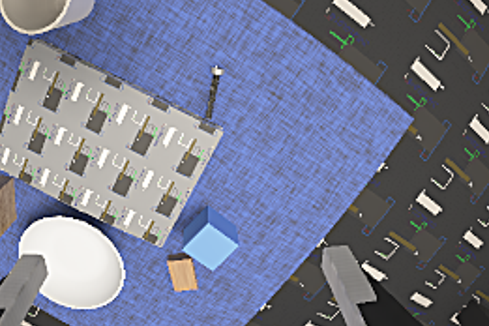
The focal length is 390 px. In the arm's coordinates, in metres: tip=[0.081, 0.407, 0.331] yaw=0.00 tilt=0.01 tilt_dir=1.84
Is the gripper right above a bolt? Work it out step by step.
Bolt: pixel (212, 90)
Spot straight below the gripper: (198, 91)
Error right in the image ~ 0.015 m
Error up in the image ~ 0.002 m
Image right, in the arm's axes = (cos(yaw), sin(yaw)) = (cos(0.00), sin(0.00)) = (1.000, 0.000)
Image up, in the arm's axes = (-sin(yaw), cos(yaw)) = (0.000, 1.000)
Move = error right * image right + error up * image up = 0.015 * (1.000, 0.000) + 0.002 * (0.000, 1.000) = (0.015, 0.002) m
Goal = tip + move = (0.081, 0.407) + (0.015, 0.002) = (0.096, 0.409) m
Distance to move = sqrt(0.015**2 + 0.002**2) = 0.015 m
Lined up (within 0.02 m)? 0.015 < 0.02, so yes
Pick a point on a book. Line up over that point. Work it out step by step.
Book: pixel (102, 143)
Spot straight below the gripper: (198, 91)
Error right in the image ~ -0.105 m
Error up in the image ~ -0.047 m
Image right, in the arm's axes = (cos(yaw), sin(yaw)) = (cos(0.00), sin(0.00)) = (1.000, 0.000)
Image up, in the arm's axes = (-sin(yaw), cos(yaw)) = (0.000, 1.000)
Move = error right * image right + error up * image up = -0.105 * (1.000, 0.000) + (-0.047) * (0.000, 1.000) = (-0.105, -0.047) m
Goal = tip + move = (0.081, 0.407) + (-0.105, -0.047) = (-0.024, 0.360) m
Distance to move = sqrt((-0.105)**2 + (-0.047)**2) = 0.115 m
Lined up before the move (within 0.02 m)? 0.115 >= 0.02, so no
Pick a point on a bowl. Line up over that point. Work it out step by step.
Bowl: pixel (75, 261)
Spot straight below the gripper: (198, 91)
Error right in the image ~ -0.169 m
Error up in the image ~ -0.208 m
Image right, in the arm's axes = (cos(yaw), sin(yaw)) = (cos(0.00), sin(0.00)) = (1.000, 0.000)
Image up, in the arm's axes = (-sin(yaw), cos(yaw)) = (0.000, 1.000)
Move = error right * image right + error up * image up = -0.169 * (1.000, 0.000) + (-0.208) * (0.000, 1.000) = (-0.169, -0.208) m
Goal = tip + move = (0.081, 0.407) + (-0.169, -0.208) = (-0.088, 0.199) m
Distance to move = sqrt((-0.169)**2 + (-0.208)**2) = 0.268 m
Lined up before the move (within 0.02 m)? 0.268 >= 0.02, so no
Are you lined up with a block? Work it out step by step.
Block: pixel (210, 238)
Spot straight below the gripper: (198, 91)
Error right in the image ~ 0.007 m
Error up in the image ~ -0.152 m
Image right, in the arm's axes = (cos(yaw), sin(yaw)) = (cos(0.00), sin(0.00)) = (1.000, 0.000)
Image up, in the arm's axes = (-sin(yaw), cos(yaw)) = (0.000, 1.000)
Move = error right * image right + error up * image up = 0.007 * (1.000, 0.000) + (-0.152) * (0.000, 1.000) = (0.007, -0.152) m
Goal = tip + move = (0.081, 0.407) + (0.007, -0.152) = (0.088, 0.255) m
Distance to move = sqrt(0.007**2 + (-0.152)**2) = 0.152 m
Lined up (within 0.02 m)? 0.152 >= 0.02, so no
